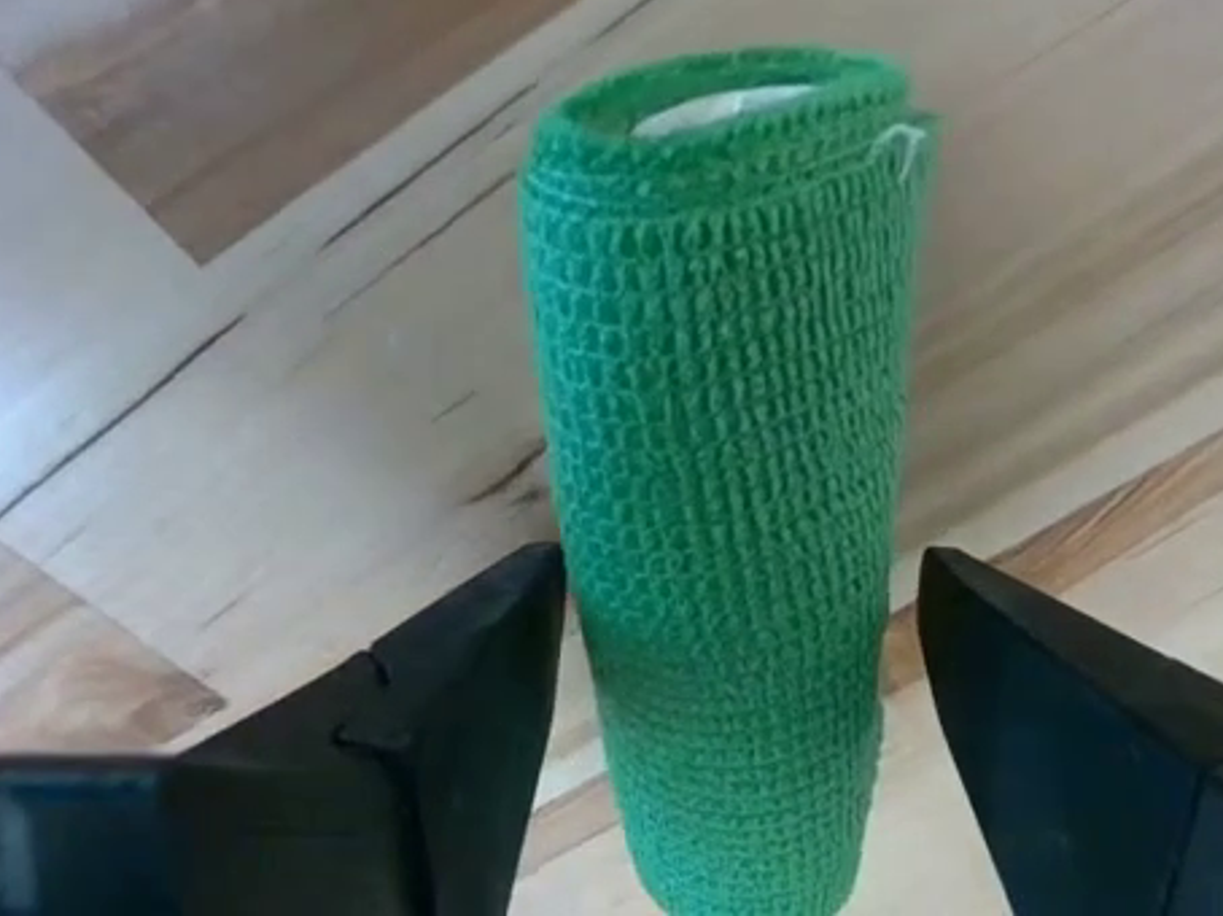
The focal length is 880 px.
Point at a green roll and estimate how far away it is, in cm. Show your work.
Position in the image: (723, 594)
Opposite edges: (547, 464), (896, 494)
Size in pixels = sqrt((896 - 547)^2 + (494 - 464)^2) = 350 px
Actual size: about 3.7 cm
Distance = focal length * actual size / size in pixels = 880 * 3.7 / 350 = 9.3 cm
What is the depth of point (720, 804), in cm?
10.2
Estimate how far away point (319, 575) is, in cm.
10.5
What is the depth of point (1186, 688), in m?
0.07
